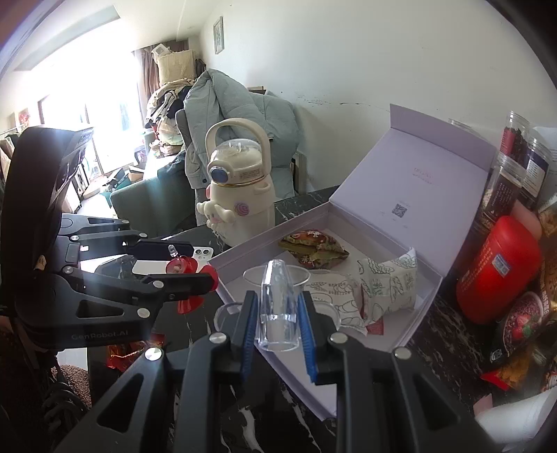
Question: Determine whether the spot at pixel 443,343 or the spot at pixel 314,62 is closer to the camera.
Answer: spot at pixel 443,343

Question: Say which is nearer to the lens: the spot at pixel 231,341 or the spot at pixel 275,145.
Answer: spot at pixel 231,341

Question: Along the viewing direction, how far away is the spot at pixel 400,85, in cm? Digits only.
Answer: 38.4

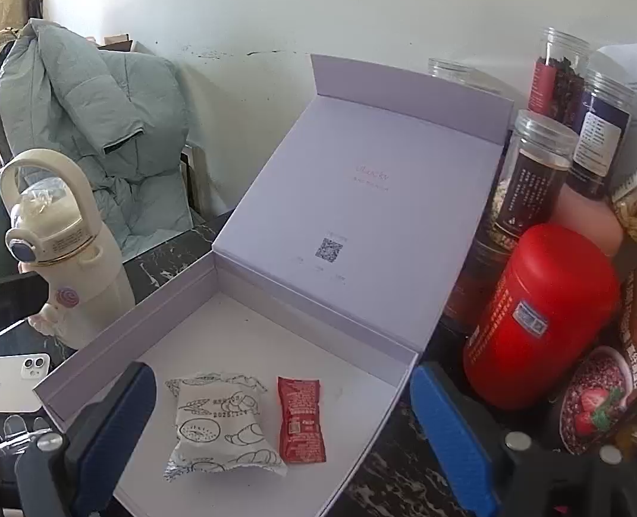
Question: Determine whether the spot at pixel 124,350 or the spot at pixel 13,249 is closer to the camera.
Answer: spot at pixel 13,249

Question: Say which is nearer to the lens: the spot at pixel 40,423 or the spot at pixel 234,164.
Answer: spot at pixel 40,423

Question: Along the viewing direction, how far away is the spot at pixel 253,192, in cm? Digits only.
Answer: 37.5

